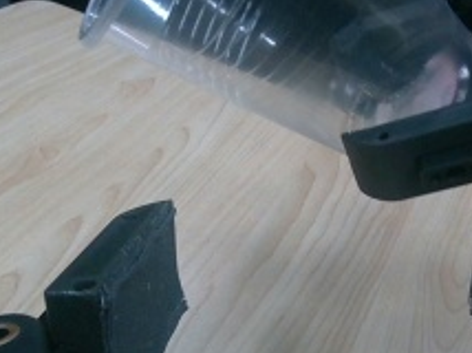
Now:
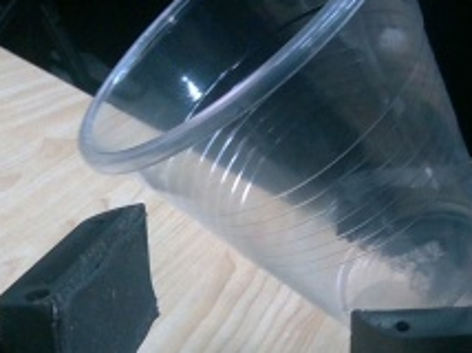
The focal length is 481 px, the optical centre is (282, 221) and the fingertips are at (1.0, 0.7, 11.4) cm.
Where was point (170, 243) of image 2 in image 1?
[253, 160]
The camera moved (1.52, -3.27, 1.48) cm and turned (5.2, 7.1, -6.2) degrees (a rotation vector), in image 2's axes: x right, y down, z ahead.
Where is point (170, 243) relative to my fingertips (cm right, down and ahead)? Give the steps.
In image 1: (253, 160)
Lens distortion: small
Without the rotation = (253, 160) rotated by (-5.2, -7.1, 6.2) degrees = (197, 197)
Parallax in y = 197 − 243 = -46 px
Pixels from centre = 197 − 221 = -24 px
Depth = (focal length × move down − pixels from centre × move ahead) ÷ parallax = (481 × (-3.27) − (-24) × 1.48) ÷ (-46) = (-1572.87 − (-35.52)) ÷ (-46) = -1537.35 ÷ (-46) = 33.4 cm
Right of the camera = (x − centre x) × depth ÷ focal length = (170 − 282) × 33.4 ÷ 481 = -7.8 cm
Down from the camera = (y − centre y) × depth ÷ focal length = (243 − 221) × 33.4 ÷ 481 = 1.5 cm
Offset = (right, down, depth) − fingertips = (-7.8, 1.5, 33.4) − (1.0, 0.7, 11.4) = (-8.8, 0.8, 22.0) cm
Would the fingertips close on that exact spot? no
